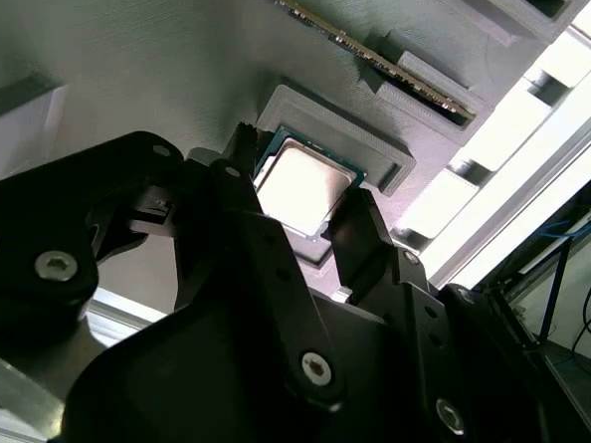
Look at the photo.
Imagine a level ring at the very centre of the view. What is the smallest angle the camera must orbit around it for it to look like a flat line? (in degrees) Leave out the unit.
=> 53
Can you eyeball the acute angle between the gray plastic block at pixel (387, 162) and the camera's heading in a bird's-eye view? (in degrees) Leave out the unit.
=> 57
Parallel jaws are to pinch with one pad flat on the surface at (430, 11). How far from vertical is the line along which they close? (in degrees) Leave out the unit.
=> 0
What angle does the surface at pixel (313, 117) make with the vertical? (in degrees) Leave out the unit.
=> 83
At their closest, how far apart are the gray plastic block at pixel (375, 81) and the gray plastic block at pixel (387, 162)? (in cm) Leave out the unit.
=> 1
